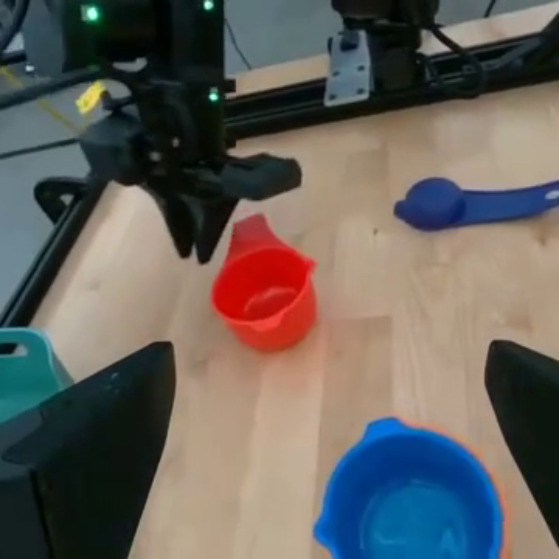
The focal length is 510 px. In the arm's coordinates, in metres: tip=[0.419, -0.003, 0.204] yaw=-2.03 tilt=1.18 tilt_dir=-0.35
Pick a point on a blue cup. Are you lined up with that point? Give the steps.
Blue cup: pixel (412, 497)
Going straight down, the gripper lands: below the image
Gap right in the image: about 0.005 m
Gap up in the image: about 0.051 m
Image right, in the arm's axes = (cos(yaw), sin(yaw)) = (cos(-2.03), sin(-2.03)) = (-0.443, -0.896)
Image up, in the arm's axes = (-sin(yaw), cos(yaw)) = (0.896, -0.443)
Move = gap right * image right + gap up * image up = 0.005 * (-0.443, -0.896) + 0.051 * (0.896, -0.443) = (0.043, -0.027) m
Target = tip + move = (0.419, -0.003) + (0.043, -0.027) = (0.462, -0.030) m
Length of the move = sqrt(0.043^2 + (-0.027)^2) = 0.051 m
Lined up (within 0.02 m)? 0.051 >= 0.02, so no
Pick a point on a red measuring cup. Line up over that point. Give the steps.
Red measuring cup: pixel (263, 294)
Going straight down, the gripper lands: below the image
Gap right in the image: about -0.083 m
Gap up in the image: about 0.221 m
Image right, in the arm's axes = (cos(yaw), sin(yaw)) = (cos(-2.03), sin(-2.03)) = (-0.443, -0.896)
Image up, in the arm's axes = (-sin(yaw), cos(yaw)) = (0.896, -0.443)
Move = gap right * image right + gap up * image up = -0.083 * (-0.443, -0.896) + 0.221 * (0.896, -0.443) = (0.235, -0.024) m
Target = tip + move = (0.419, -0.003) + (0.235, -0.024) = (0.654, -0.027) m
Length of the move = sqrt(0.235^2 + (-0.024)^2) = 0.236 m
Lined up already (within 0.02 m)? 0.236 >= 0.02, so no
